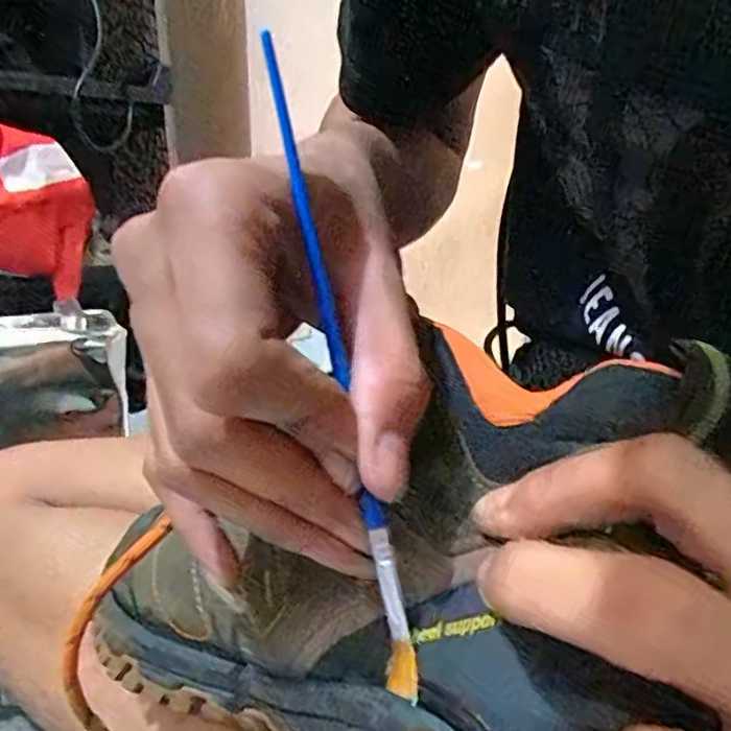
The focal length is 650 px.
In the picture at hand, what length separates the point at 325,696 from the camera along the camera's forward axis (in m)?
0.175

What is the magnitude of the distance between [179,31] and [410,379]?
37.11 inches

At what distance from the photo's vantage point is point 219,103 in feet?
3.381

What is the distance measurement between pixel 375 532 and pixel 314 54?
3.788 feet

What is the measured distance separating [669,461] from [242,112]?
1078mm

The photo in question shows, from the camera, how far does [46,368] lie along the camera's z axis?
64.2 centimetres

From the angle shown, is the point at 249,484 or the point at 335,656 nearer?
the point at 249,484

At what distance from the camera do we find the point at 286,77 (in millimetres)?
1103

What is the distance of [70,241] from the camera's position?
84.3 cm

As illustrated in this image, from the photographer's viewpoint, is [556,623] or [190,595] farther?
[190,595]

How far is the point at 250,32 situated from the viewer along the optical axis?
3.426ft

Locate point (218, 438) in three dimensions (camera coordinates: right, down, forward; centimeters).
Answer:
(-3.4, 1.7, 15.0)

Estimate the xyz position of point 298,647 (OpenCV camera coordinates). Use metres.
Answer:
(-0.019, 0.082, 0.189)

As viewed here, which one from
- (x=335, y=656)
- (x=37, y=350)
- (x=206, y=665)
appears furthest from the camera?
(x=37, y=350)

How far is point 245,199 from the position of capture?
0.484 feet

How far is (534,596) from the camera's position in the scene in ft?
0.408

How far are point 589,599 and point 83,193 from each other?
860 mm

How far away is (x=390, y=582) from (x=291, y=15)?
1.164 metres

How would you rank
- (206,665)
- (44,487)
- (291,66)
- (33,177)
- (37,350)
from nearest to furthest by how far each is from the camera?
1. (206,665)
2. (44,487)
3. (37,350)
4. (33,177)
5. (291,66)

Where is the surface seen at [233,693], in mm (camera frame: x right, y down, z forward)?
(-44, 109, 216)

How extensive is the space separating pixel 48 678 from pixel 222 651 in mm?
156

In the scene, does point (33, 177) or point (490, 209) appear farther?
point (33, 177)

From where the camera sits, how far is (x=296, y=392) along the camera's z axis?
5.64 inches
